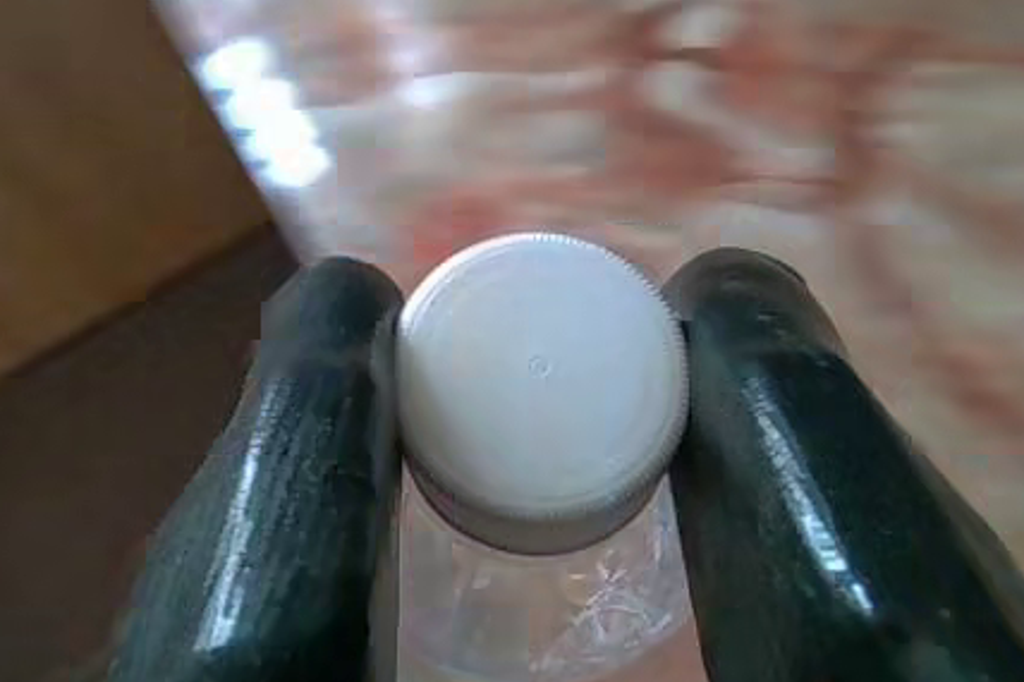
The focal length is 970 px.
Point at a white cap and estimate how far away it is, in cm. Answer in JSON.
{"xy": [539, 364], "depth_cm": 8.7}
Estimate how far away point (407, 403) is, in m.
0.087
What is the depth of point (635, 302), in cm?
9.0
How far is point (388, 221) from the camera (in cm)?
33.7
